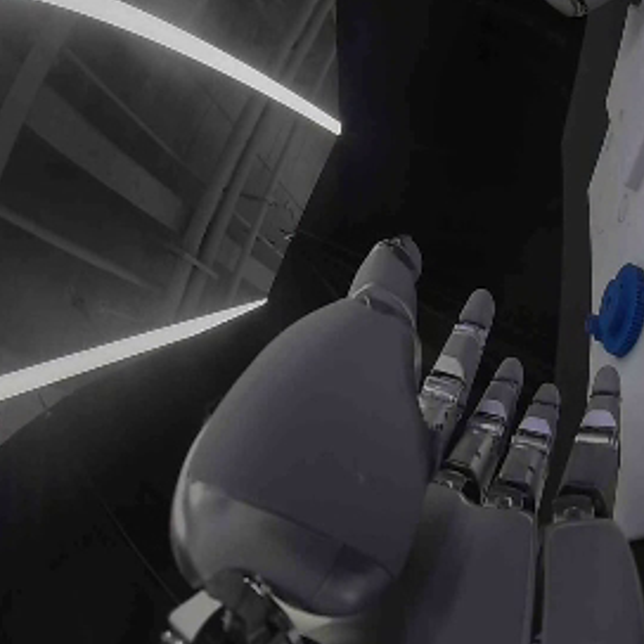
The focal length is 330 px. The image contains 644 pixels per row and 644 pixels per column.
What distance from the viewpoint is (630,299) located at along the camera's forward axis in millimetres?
147

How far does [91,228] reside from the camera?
2.04m

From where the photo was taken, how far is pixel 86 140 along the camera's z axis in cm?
177.7

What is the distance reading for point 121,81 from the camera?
1.84 m

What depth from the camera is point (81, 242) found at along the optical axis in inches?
79.37

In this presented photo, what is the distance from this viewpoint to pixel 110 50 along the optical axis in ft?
5.55

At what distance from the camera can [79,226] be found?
1.97m
